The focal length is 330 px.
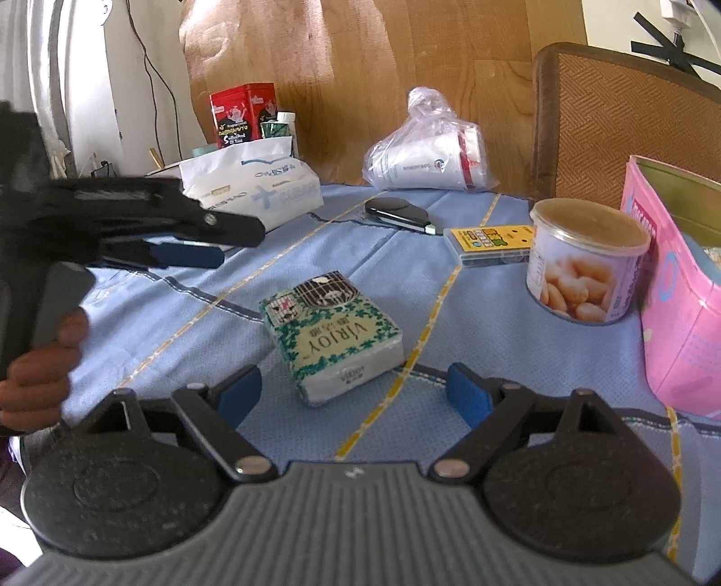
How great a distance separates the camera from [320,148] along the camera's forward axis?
1.918ft

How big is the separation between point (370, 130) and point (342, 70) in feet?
0.40

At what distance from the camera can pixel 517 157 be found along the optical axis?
42.9cm

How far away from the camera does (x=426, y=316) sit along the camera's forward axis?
0.20m

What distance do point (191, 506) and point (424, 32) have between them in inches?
22.33

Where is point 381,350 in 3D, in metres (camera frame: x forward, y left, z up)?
(0.157, -0.014, -0.030)

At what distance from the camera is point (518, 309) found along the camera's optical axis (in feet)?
0.64

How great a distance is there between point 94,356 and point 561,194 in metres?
0.54

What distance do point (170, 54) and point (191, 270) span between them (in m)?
0.68

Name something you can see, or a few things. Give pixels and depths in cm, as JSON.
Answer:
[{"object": "desk", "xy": [451, 217], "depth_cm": 34.1}, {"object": "small green tissue pack", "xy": [334, 331], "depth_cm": 16.5}]

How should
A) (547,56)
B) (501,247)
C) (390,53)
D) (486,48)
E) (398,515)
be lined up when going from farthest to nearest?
(390,53)
(486,48)
(547,56)
(501,247)
(398,515)

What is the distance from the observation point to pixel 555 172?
373 millimetres

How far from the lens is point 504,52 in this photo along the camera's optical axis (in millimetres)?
359

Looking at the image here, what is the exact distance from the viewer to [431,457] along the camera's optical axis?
123mm

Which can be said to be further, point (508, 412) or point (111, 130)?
point (111, 130)

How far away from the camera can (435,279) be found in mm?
235

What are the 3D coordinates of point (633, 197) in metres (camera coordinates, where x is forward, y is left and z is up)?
(0.226, -0.268, 0.087)

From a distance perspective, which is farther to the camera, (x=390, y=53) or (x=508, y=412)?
(x=390, y=53)
